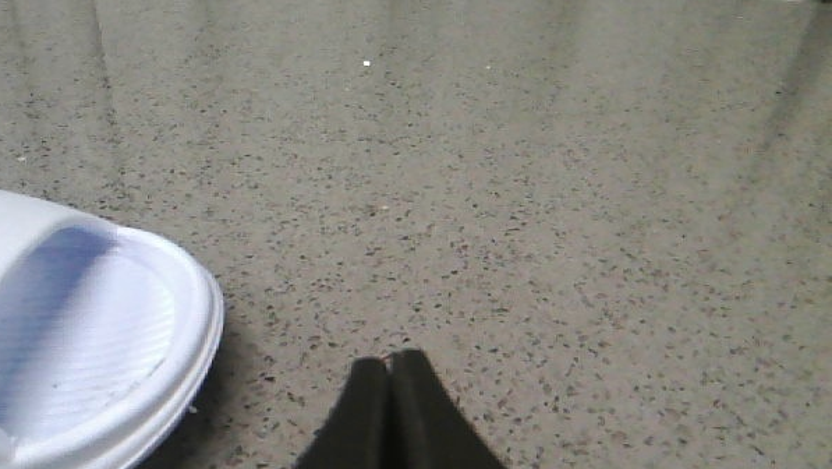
**Give the lateral move that would center the gripper on the slipper @ (81, 324). Answer in a sentence.**
Lining my fingers up with the slipper @ (81, 324) takes a sideways move of 8.2 cm left.

**what's the forward distance to the slipper @ (81, 324) from the fingertips along the tool axis
Answer in a sentence.**
The approach-axis offset between the TCP and the slipper @ (81, 324) is 6.3 cm.

